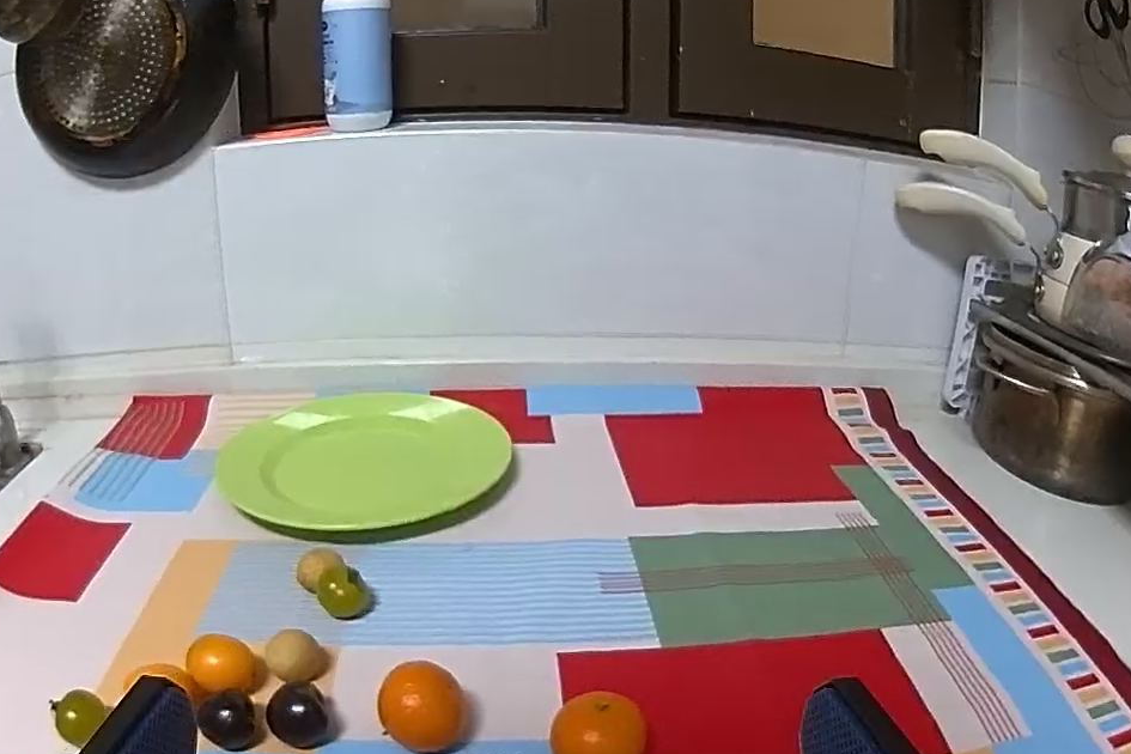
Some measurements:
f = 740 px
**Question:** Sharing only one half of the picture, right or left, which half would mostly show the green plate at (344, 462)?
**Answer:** Left

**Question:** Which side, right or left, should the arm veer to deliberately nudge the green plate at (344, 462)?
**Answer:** Left

